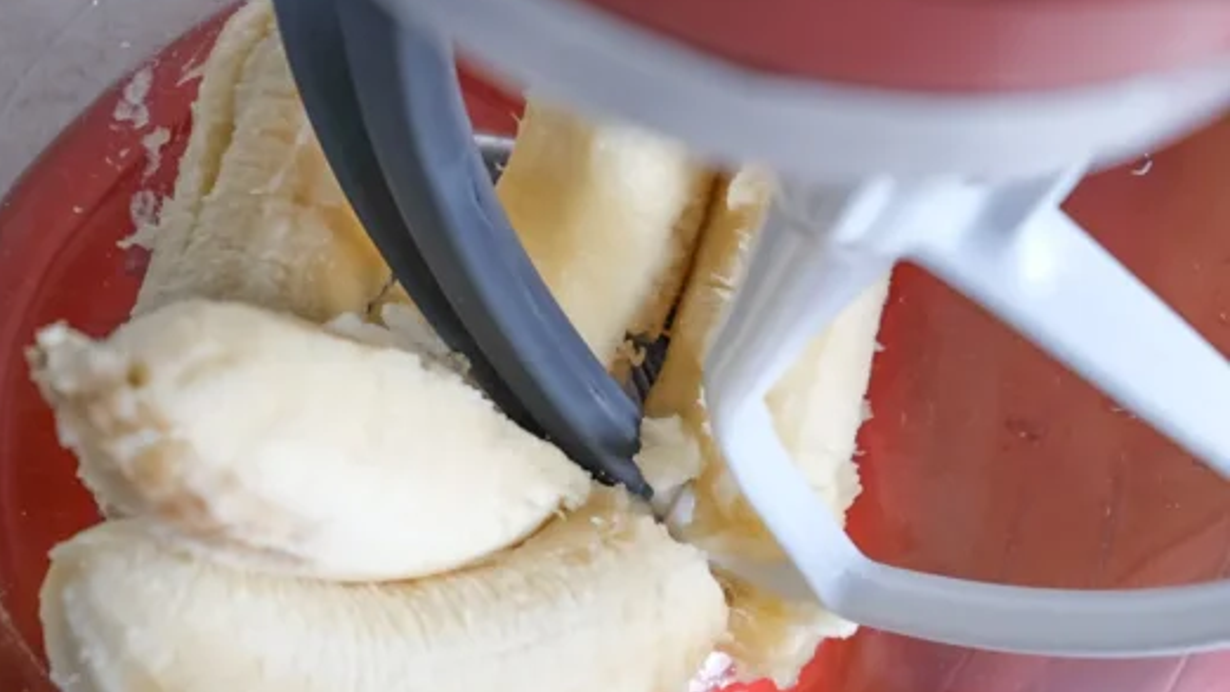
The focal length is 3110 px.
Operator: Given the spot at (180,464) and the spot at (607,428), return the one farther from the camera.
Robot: the spot at (607,428)
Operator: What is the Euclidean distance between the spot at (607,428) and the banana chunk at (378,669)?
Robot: about 6 cm
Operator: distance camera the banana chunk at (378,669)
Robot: about 42 cm
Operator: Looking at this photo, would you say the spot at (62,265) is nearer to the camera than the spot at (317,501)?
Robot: nope
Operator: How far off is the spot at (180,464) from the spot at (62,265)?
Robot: about 17 cm
